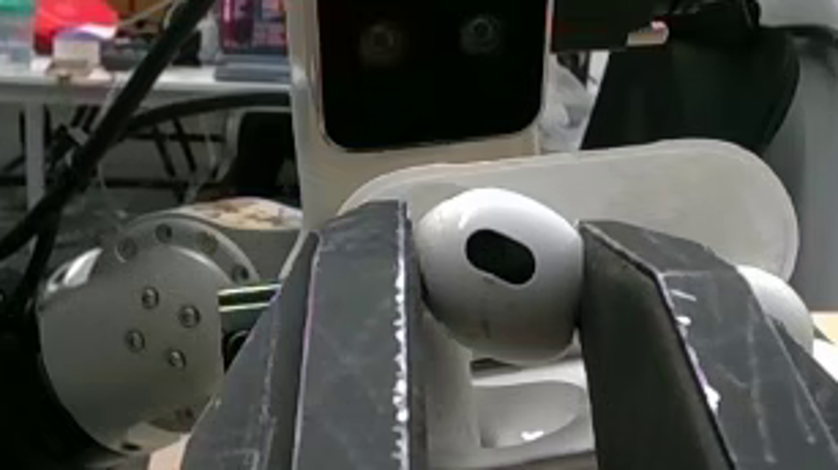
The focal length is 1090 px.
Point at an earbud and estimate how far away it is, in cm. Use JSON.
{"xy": [503, 260], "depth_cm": 9.7}
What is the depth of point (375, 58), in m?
0.178
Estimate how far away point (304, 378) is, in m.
0.068
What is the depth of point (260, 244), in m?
0.263
